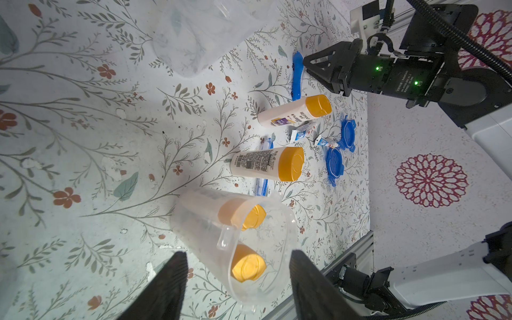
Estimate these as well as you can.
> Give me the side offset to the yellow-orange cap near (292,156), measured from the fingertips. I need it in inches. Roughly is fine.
From here, 2 inches to the right.
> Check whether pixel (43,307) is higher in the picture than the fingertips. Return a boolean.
False.
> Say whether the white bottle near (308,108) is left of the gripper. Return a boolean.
False
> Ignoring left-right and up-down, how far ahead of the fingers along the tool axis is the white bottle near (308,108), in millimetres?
That'd be 190 millimetres.
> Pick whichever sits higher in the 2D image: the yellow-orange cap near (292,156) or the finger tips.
In the 2D image, the yellow-orange cap near (292,156) appears higher than the finger tips.
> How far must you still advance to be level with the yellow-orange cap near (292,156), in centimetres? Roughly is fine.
Approx. 12 centimetres.
